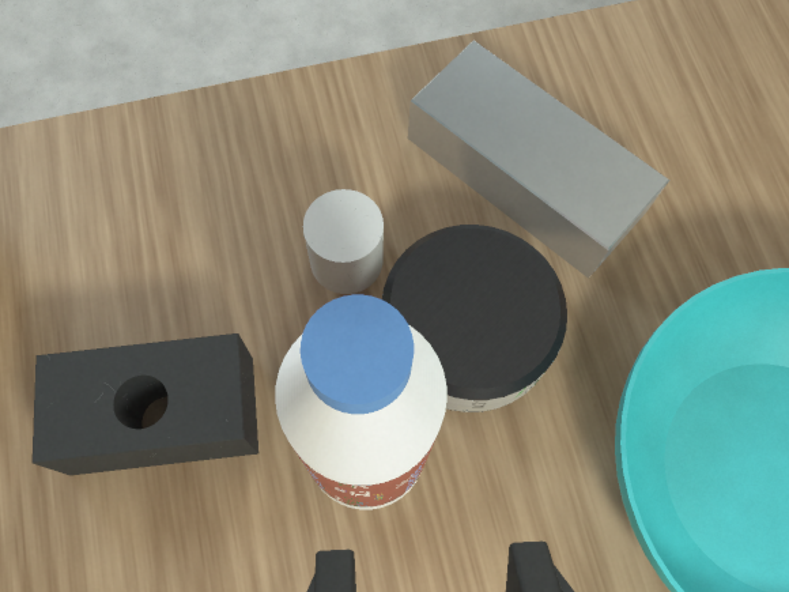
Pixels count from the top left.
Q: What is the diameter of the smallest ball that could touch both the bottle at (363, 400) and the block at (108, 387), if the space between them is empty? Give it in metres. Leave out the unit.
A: 0.022
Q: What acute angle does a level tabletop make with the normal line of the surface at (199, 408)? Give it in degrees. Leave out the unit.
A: 90
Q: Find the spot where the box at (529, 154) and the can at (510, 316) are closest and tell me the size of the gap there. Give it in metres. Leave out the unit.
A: 0.019
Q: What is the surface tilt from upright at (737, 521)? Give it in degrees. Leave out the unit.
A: 90
